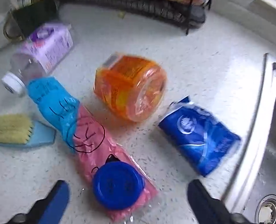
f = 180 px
1. What is the distance between the camera and the pink bag near <98, 145>? In inches, please. Answer in JSON.
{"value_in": 6.3}
2. Can you tell how far the spot at <17, 210> is from the camera? In inches, please. Answer in JSON.
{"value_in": 5.4}
3. How far does the camera sit from the spot at <199, 30>? In inches, please. Answer in JSON.
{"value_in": 11.1}
4. Distance of the spot at <151, 31> from the lens? In inches, please. Answer in JSON.
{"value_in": 11.0}
